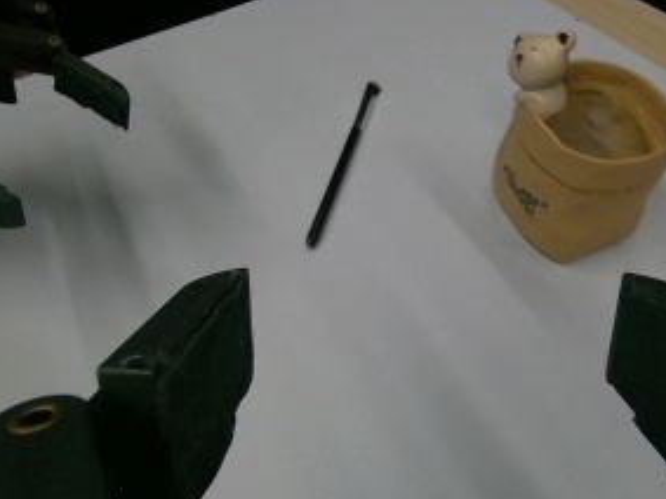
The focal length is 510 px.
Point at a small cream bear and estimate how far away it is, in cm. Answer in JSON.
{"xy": [537, 55], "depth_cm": 22.8}
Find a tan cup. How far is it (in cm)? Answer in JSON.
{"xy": [573, 184], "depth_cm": 23.5}
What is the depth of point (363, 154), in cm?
34.4
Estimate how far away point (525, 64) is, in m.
0.231
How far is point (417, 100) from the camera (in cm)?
37.3
